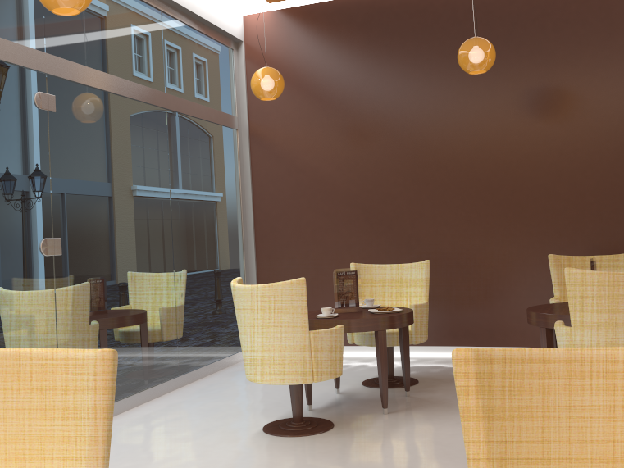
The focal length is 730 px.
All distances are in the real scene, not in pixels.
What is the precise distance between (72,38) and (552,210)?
4.52 meters

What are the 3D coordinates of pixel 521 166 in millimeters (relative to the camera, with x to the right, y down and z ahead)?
(2019, -649, 7023)

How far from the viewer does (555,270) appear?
5.97 metres

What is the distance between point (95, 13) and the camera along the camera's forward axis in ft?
18.2

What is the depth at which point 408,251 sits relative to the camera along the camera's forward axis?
7492 millimetres

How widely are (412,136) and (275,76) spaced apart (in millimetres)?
1857

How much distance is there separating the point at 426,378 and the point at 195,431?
7.38 ft

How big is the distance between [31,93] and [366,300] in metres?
2.91

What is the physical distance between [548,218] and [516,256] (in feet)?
1.54

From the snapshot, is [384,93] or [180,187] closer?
[180,187]

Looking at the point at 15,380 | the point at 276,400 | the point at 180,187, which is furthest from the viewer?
the point at 180,187

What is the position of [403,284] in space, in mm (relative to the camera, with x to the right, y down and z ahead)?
(806, 449, 6494)

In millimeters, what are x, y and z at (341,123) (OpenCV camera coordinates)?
(314, -1181, 7720)

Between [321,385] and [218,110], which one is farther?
[218,110]

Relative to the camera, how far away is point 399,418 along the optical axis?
502cm

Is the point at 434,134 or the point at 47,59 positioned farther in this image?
the point at 434,134

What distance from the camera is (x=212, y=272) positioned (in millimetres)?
7232

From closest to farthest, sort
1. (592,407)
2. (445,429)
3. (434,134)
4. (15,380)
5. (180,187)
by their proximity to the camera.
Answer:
(592,407), (15,380), (445,429), (180,187), (434,134)

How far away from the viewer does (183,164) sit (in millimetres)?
6760

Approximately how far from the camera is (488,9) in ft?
23.4

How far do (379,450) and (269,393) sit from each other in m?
1.91

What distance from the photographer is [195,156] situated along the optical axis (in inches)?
276

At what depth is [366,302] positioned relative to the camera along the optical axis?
5802 millimetres
